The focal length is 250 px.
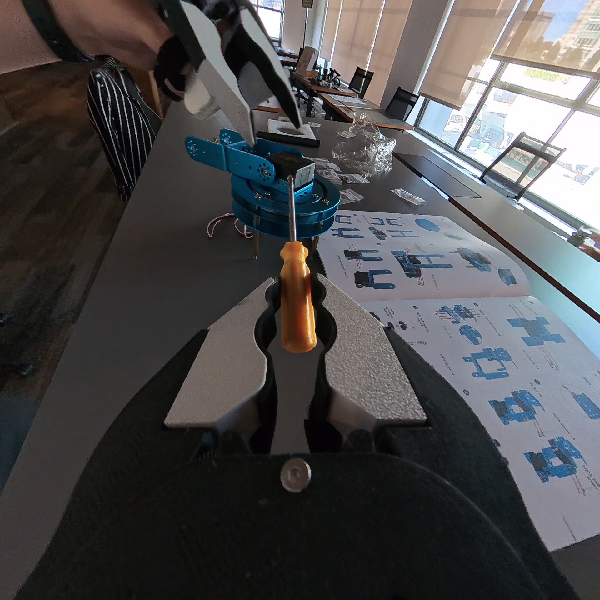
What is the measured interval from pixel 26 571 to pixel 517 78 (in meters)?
4.98

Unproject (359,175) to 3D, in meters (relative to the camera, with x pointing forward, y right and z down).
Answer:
(0.538, 0.127, -0.265)

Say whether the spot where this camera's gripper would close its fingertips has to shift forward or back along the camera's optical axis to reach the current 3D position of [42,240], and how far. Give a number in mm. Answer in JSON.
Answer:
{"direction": "forward", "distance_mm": 1603}

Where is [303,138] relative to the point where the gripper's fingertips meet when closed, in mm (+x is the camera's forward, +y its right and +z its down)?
(458, 11, -379)

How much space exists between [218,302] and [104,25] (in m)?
0.26

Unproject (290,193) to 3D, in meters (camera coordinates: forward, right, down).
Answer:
(0.183, -0.007, -0.077)

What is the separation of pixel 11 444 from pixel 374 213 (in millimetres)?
540

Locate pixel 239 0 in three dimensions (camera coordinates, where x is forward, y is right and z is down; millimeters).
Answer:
(229, -55, -273)

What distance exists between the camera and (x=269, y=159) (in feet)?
0.83

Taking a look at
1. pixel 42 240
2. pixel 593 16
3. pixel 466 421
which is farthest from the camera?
pixel 593 16

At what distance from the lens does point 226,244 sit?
1.020 feet

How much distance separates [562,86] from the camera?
2.71 m

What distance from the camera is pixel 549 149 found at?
2.02 meters

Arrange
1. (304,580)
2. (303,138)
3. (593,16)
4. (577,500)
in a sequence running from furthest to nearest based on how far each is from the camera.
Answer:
1. (593,16)
2. (303,138)
3. (577,500)
4. (304,580)

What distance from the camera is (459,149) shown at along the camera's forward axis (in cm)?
390.7

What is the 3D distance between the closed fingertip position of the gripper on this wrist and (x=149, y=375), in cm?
13.6

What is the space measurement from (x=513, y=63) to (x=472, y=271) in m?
4.57

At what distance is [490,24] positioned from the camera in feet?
10.42

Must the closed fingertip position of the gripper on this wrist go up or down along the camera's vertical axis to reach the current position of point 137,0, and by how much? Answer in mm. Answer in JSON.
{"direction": "up", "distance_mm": 238}

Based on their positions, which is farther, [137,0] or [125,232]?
[125,232]

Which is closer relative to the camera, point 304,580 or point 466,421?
point 304,580

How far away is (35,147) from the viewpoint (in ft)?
8.69

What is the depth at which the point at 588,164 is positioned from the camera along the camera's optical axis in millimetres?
2585

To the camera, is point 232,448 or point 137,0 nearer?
point 232,448

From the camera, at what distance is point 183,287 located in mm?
253

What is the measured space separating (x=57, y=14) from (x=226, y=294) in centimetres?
27.9

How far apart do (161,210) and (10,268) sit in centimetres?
201.5
